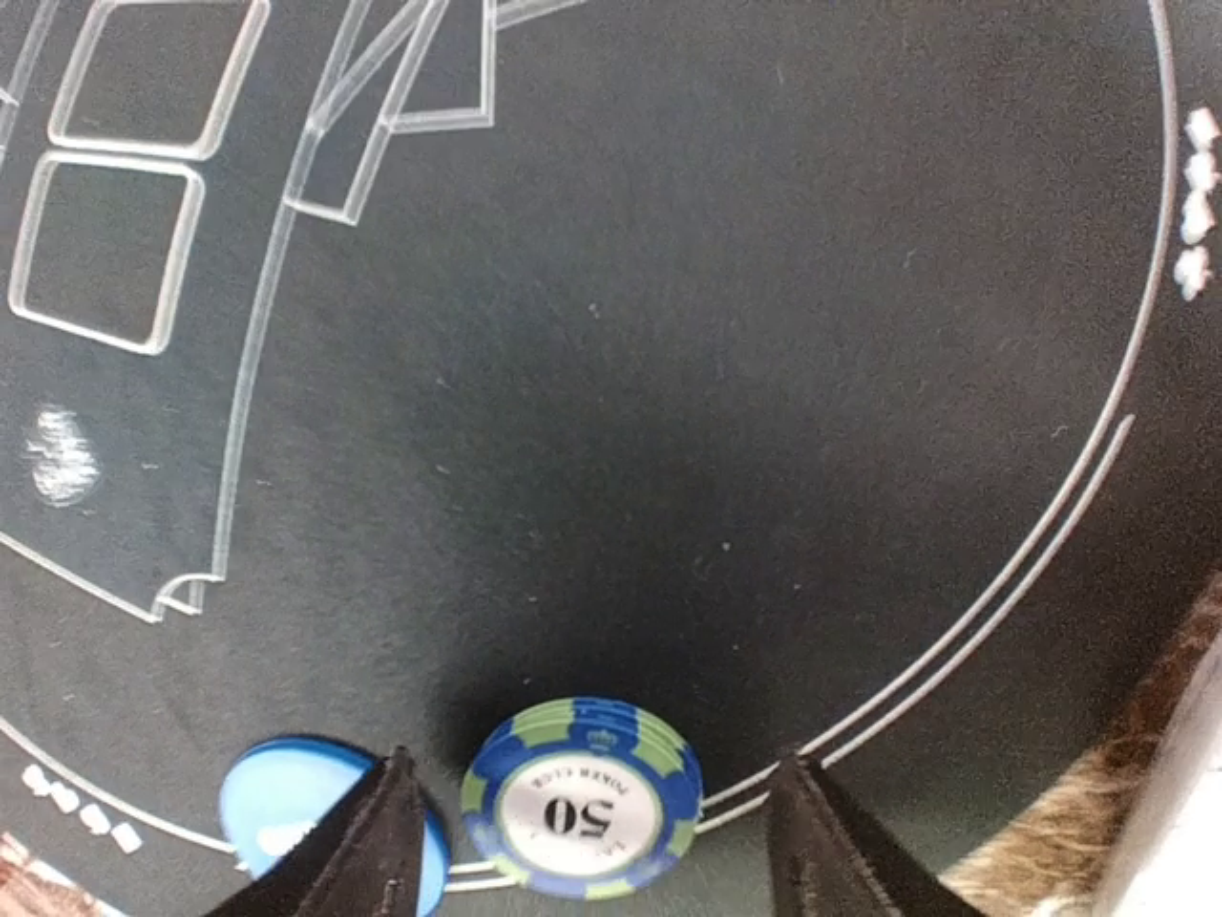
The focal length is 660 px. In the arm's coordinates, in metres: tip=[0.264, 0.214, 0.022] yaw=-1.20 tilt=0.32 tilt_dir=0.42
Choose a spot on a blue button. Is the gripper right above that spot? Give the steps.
Blue button: pixel (291, 782)
Going straight down, the gripper lands at: (596, 780)
Gap right in the picture ≈ -0.057 m
Gap up in the picture ≈ -0.008 m
Picture right, in the arm's axes = (cos(yaw), sin(yaw)) = (cos(-1.20), sin(-1.20)) = (0.362, -0.932)
Picture up, in the arm's axes = (-sin(yaw), cos(yaw)) = (0.932, 0.362)
Move = gap right * picture right + gap up * picture up = -0.057 * (0.362, -0.932) + (-0.008) * (0.932, 0.362) = (-0.028, 0.050) m
Goal = tip + move = (0.264, 0.214) + (-0.028, 0.050) = (0.236, 0.264) m
Distance to move = sqrt((-0.028)^2 + 0.050^2) = 0.057 m
Lined up (within 0.02 m)? 0.057 >= 0.02, so no
